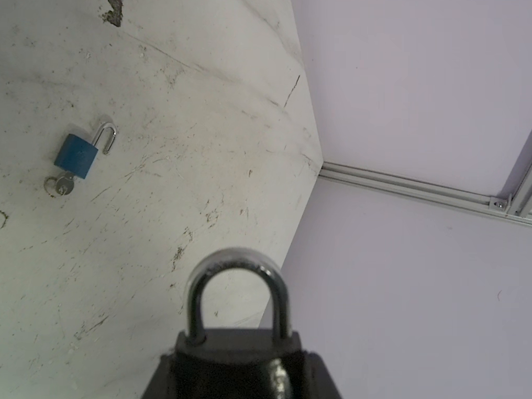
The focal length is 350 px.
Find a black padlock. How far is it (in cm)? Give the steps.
Position in the image: (238, 369)
Edge pixels: (175, 355), (302, 359)
Apparent size = sqrt((302 - 175)^2 + (359 - 355)^2) = 127 px
True size: about 3.2 cm
Distance = focal length * true size / apparent size = 350 * 3.2 / 127 = 8.8 cm
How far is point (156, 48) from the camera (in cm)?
32.3
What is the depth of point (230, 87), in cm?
43.8
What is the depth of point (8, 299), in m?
0.250
